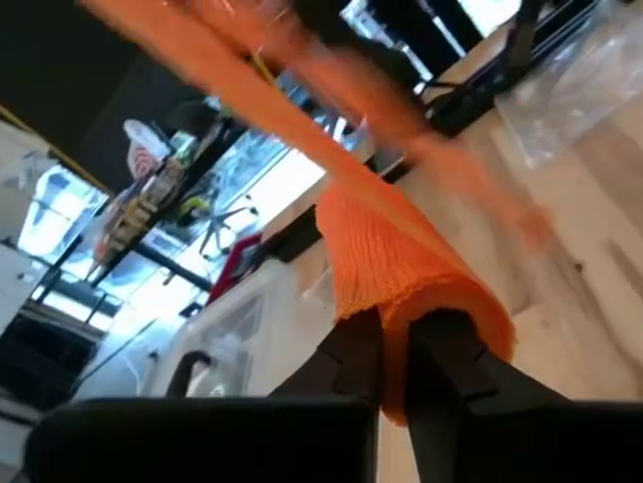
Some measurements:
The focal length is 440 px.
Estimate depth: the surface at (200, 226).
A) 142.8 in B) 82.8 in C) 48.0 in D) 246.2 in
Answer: A
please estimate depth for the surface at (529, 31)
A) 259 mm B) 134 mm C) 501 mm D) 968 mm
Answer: C
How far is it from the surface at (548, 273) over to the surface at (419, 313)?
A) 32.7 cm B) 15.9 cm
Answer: A
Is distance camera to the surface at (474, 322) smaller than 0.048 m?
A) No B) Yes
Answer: A
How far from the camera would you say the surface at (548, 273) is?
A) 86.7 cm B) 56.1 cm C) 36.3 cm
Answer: C
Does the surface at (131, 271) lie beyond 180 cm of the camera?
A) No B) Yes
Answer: B
